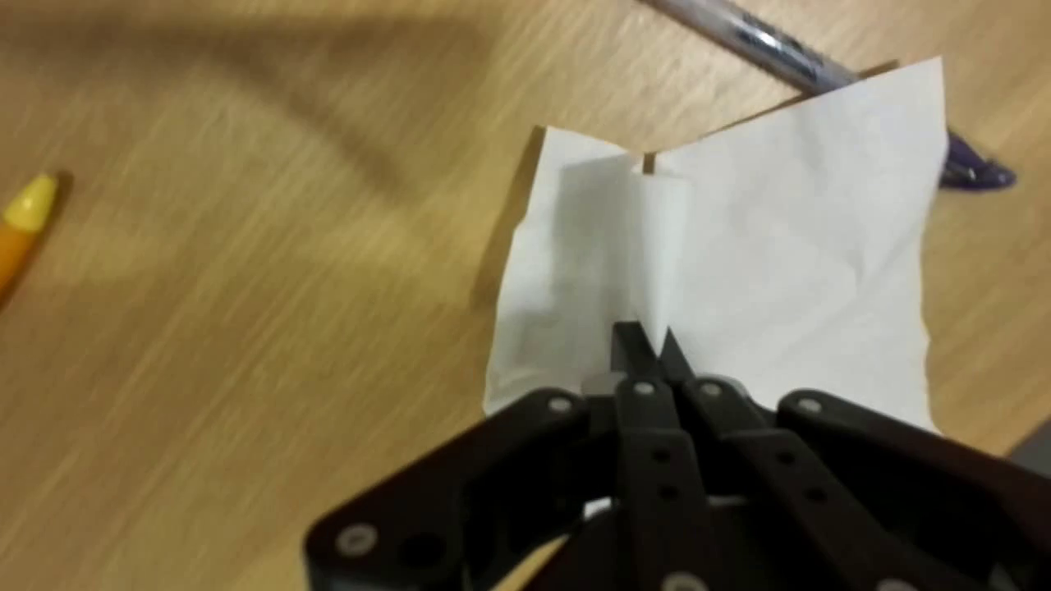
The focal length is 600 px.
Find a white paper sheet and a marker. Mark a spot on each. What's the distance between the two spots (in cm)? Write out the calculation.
White paper sheet: pixel (745, 249), depth ≈ 18.4 cm
Marker: pixel (808, 75), depth ≈ 17.1 cm
Offset across the image ≈ 5.0 cm
Depth offset = 18.4 - 17.1 = 1.3 cm
Total distance = √(offset across the image² + depth offset²) = √(5.0² + 1.3²) = 5.2 cm
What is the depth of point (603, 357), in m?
0.185
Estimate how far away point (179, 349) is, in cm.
19.0
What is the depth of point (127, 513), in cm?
20.8
